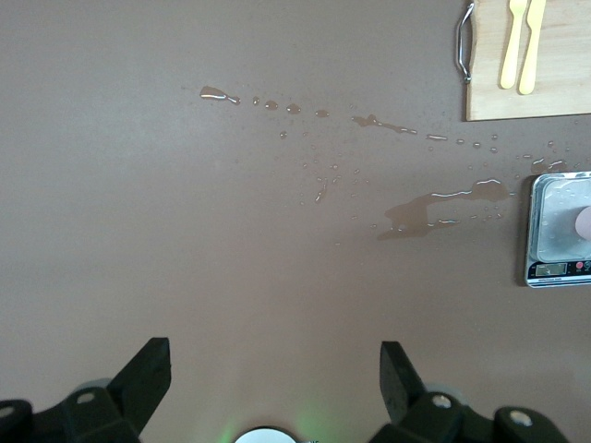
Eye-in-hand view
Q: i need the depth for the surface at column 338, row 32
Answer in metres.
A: 0.557 metres
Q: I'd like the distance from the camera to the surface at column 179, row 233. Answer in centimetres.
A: 62.3 centimetres
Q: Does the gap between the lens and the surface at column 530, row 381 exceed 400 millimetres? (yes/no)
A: yes
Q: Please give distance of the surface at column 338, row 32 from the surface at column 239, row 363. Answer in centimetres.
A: 60.4 centimetres
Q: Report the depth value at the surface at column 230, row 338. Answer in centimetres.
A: 66.8 centimetres
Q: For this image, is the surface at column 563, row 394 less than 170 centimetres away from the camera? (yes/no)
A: yes
